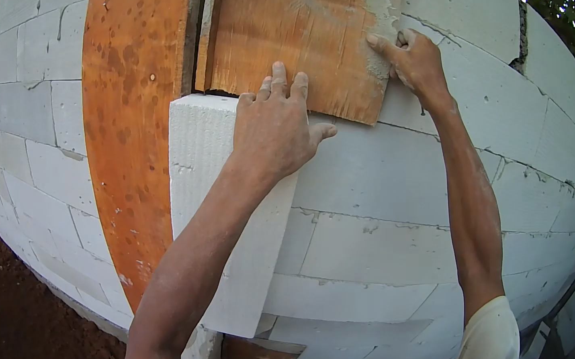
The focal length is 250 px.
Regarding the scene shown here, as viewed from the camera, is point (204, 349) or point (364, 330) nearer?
point (204, 349)

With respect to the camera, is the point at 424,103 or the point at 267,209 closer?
the point at 424,103

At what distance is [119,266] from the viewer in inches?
25.60

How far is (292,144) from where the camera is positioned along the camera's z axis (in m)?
0.274

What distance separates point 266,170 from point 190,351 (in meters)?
0.583

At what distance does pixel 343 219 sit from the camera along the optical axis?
1.671 feet

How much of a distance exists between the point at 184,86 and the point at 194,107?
3.14 inches

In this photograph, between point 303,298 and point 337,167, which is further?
point 303,298

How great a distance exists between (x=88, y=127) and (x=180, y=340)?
506mm

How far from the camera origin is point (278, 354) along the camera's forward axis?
82.9 centimetres

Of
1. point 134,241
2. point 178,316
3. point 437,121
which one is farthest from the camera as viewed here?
point 134,241

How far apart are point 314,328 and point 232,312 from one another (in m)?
0.326

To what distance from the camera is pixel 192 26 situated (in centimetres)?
32.3

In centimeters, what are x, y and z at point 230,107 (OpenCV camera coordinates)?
(-7.8, -9.9, 32.6)

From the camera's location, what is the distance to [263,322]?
726 mm

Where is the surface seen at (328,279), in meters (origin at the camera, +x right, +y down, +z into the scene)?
(0.110, 0.254, 0.592)

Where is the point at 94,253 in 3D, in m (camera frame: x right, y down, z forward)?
(-0.674, 0.287, 0.659)

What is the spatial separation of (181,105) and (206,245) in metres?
0.203

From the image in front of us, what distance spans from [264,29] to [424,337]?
1191 millimetres

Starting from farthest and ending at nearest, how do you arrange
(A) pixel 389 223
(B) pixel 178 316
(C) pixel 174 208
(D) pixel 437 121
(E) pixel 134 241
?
(E) pixel 134 241
(A) pixel 389 223
(C) pixel 174 208
(D) pixel 437 121
(B) pixel 178 316

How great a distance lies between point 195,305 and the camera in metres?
0.232

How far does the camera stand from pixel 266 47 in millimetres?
353

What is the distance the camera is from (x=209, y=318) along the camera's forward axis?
1.827ft
